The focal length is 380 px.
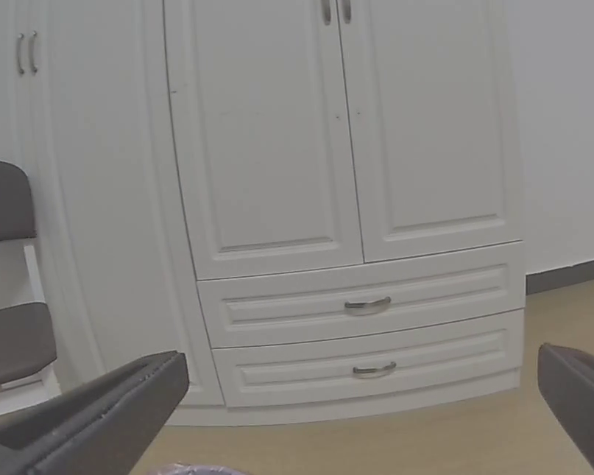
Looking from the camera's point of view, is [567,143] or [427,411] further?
[567,143]

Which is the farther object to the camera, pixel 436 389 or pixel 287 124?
pixel 436 389

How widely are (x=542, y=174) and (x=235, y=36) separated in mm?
1256

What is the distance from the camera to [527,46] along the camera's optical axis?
1170 mm

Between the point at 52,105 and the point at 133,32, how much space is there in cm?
28.3

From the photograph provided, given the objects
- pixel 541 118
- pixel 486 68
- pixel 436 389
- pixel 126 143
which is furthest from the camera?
pixel 541 118

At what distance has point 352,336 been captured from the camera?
926 mm

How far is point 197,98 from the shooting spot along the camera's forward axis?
0.810 metres

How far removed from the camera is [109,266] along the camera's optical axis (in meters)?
0.939

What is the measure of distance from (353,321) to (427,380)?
264 mm

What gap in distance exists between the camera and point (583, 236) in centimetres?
135.5

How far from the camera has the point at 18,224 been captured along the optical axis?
861 mm

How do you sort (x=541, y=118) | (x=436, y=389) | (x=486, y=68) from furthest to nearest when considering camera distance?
1. (x=541, y=118)
2. (x=436, y=389)
3. (x=486, y=68)

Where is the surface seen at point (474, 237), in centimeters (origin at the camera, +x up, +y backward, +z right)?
(-1.0, -83.7, 41.3)

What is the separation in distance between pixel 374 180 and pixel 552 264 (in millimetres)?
1099

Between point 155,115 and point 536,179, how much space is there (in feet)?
4.473

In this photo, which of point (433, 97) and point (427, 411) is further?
point (427, 411)

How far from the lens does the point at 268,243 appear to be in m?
0.884

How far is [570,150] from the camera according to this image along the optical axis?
4.143 ft

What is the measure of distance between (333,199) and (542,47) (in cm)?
112.2

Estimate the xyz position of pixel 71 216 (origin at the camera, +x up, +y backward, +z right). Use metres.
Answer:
(0.034, -0.915, -0.573)

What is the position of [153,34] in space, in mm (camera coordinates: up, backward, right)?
(448, -779, -344)

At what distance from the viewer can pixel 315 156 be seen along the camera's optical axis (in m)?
0.822
